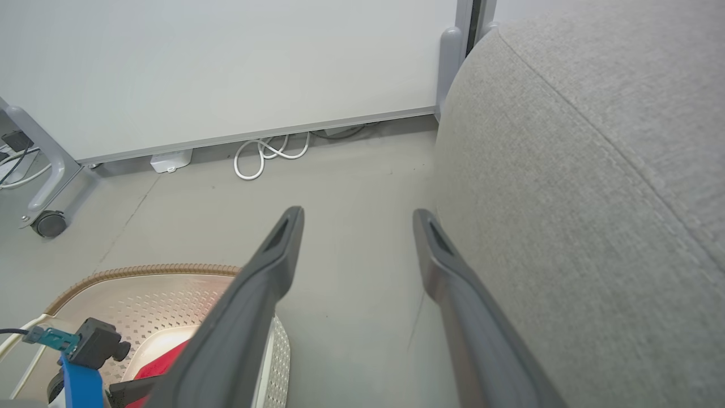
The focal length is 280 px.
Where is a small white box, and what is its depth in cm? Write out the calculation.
Position in the image: (169, 162)
Endpoints: (151, 165), (190, 158)
Apparent size = sqrt((190 - 151)**2 + (165 - 158)**2) = 40 px
True size ~ 9.9 cm
Distance = focal length * true size / apparent size = 280 * 9.9 / 40 = 69.3 cm
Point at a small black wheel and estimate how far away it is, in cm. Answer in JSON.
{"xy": [49, 224], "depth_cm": 59.8}
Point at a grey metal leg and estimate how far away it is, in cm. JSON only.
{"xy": [56, 169], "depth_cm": 65.0}
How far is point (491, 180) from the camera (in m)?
0.204
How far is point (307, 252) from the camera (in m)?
0.508
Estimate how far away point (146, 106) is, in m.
0.589
